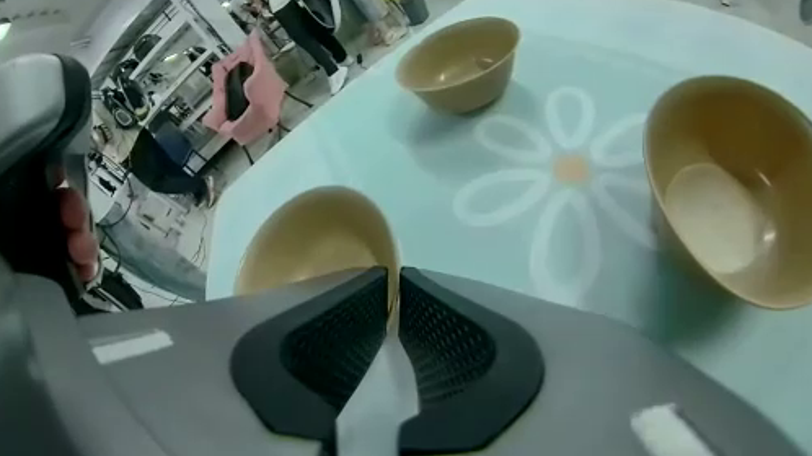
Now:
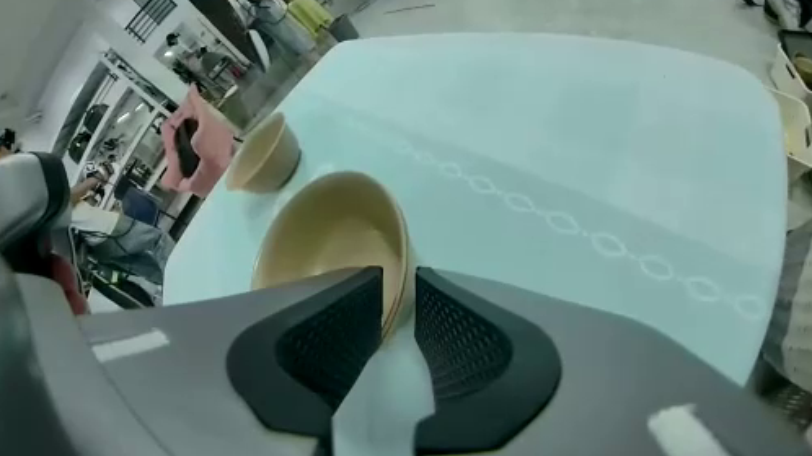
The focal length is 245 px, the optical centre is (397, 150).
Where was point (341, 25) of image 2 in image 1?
[415, 0]
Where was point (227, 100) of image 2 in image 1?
[282, 54]
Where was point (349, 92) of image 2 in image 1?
[553, 24]
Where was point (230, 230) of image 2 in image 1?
[366, 159]
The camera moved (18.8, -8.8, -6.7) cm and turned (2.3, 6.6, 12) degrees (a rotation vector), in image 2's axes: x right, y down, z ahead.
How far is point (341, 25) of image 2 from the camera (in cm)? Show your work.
Same point in image 1: (415, 0)
Lens distortion: too large to triangulate
Depth by eye ≈ 237.9 cm
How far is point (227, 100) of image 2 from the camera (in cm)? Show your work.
Same point in image 1: (282, 54)
Lens distortion: too large to triangulate
Depth by eye ≈ 267.8 cm
